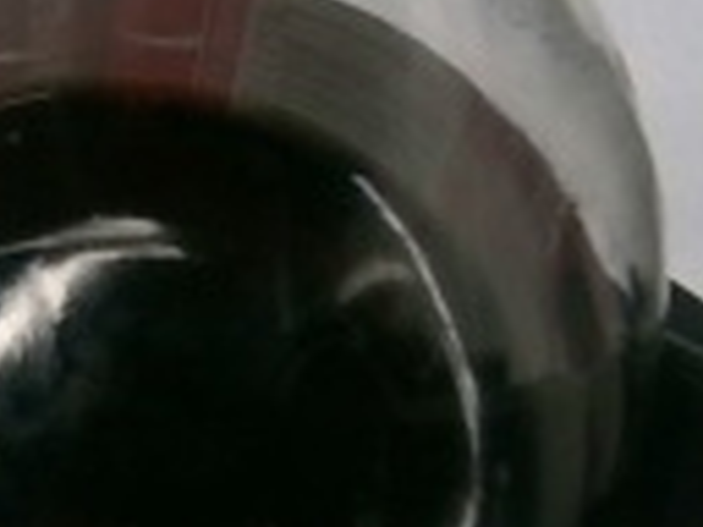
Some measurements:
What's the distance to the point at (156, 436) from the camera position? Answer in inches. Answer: 2.6 inches
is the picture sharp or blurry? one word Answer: blurry
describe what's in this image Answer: A blurry close-up of a dark, glossy rounded surface with bright highlights, bordered by a curved grey and reddish band, with a pale area at the upper right.
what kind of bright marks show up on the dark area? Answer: curved whitish streaks, like reflections
